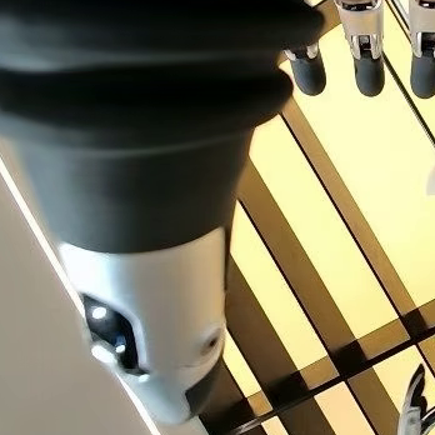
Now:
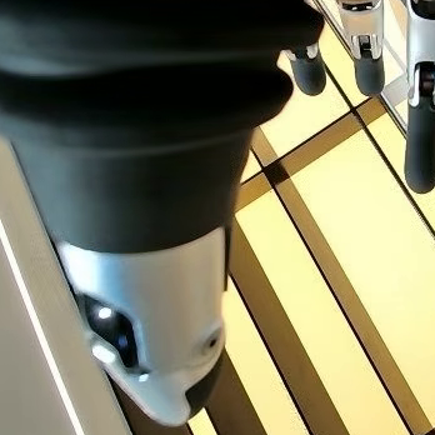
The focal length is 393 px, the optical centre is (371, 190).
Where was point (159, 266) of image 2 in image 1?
on the gripper
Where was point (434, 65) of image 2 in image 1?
moved
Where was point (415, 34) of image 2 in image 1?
moved
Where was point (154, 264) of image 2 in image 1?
on the gripper
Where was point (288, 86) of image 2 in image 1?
on the gripper
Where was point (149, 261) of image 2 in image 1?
on the gripper
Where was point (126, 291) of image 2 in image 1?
on the gripper
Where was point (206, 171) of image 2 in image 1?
on the gripper
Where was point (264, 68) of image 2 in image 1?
on the gripper
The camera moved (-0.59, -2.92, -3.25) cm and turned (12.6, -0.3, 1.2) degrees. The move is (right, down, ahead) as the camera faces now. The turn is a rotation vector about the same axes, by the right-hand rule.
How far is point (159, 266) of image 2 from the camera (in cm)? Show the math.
Same point in image 1: it moves with the camera, so can't triangulate
Depth by eye ≈ 6.6 cm
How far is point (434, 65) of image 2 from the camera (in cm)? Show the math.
Same point in image 1: it moved, so can't triangulate
Depth by eye ≈ 12.6 cm
